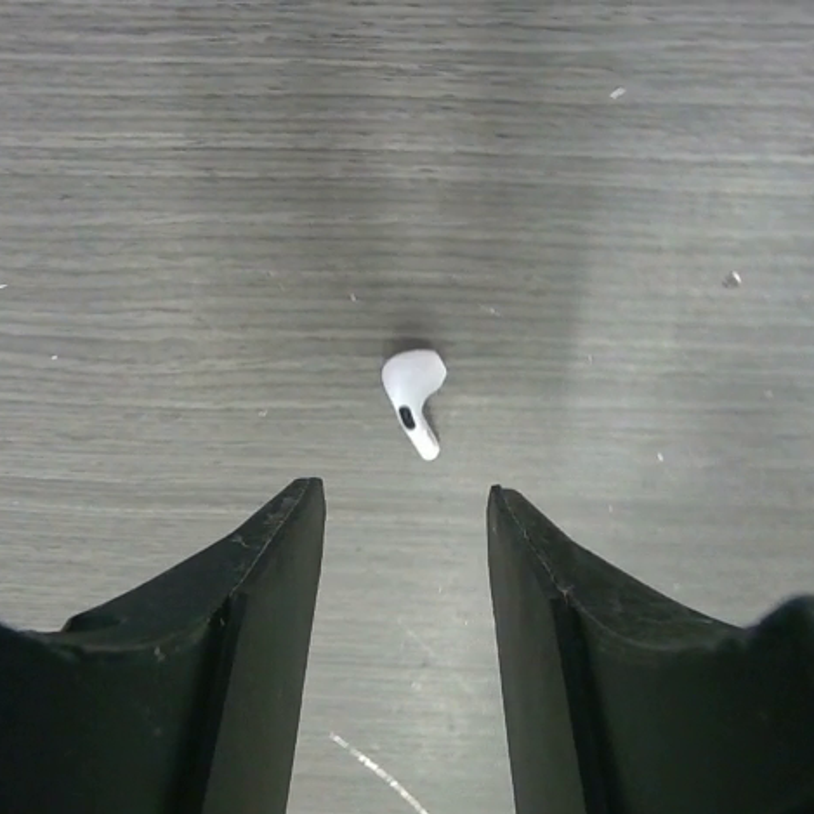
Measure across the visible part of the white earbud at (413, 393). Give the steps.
Actual size ≈ 2.5 cm
Edges: (413, 351), (413, 445)
Size in pixels = 445 - 351 = 94 px
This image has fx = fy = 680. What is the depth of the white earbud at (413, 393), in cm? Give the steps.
Depth = focal length · actual size / size in pixels = 680 · 2.5 / 94 = 18.1 cm
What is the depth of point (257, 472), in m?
0.198
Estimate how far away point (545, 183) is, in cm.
15.9
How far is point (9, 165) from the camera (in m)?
0.161
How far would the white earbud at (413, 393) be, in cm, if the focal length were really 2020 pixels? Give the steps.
Depth = focal length · actual size / size in pixels = 2020 · 2.5 / 94 = 53.7 cm
